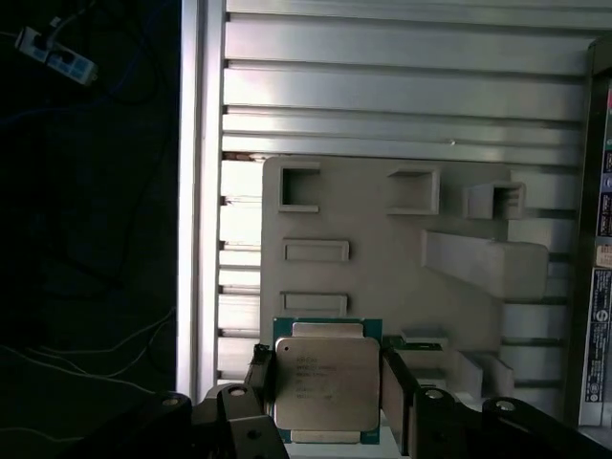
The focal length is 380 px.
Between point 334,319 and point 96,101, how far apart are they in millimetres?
1245

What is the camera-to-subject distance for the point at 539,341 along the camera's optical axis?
1.141 ft

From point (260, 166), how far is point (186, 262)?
0.350 ft

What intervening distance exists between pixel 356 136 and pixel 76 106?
1.126 m

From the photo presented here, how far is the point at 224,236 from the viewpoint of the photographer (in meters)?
0.337

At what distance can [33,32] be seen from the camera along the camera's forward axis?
3.636ft

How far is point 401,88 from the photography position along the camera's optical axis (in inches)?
12.92

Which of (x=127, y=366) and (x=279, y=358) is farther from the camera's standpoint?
(x=127, y=366)

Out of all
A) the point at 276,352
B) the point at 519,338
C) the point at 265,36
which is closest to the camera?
the point at 276,352

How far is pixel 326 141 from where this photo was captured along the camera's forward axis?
331mm

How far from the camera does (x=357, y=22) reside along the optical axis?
325 millimetres

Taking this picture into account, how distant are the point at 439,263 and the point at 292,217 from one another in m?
0.126

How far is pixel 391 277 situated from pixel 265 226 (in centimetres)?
11.9

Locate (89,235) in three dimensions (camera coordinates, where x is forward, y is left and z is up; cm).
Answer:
(116.1, 66.2, 0.3)

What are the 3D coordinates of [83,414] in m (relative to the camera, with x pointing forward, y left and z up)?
(1.211, 0.712, -0.575)

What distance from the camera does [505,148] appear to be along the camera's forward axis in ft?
1.091

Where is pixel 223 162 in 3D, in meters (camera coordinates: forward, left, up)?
(0.332, 0.071, 0.065)

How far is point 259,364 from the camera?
139 millimetres

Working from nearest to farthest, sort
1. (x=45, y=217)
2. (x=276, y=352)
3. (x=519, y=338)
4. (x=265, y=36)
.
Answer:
(x=276, y=352), (x=265, y=36), (x=519, y=338), (x=45, y=217)

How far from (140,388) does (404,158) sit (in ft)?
3.930

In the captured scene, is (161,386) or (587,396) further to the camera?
(161,386)

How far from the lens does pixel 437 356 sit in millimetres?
339

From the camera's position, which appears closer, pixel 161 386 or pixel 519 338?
pixel 519 338
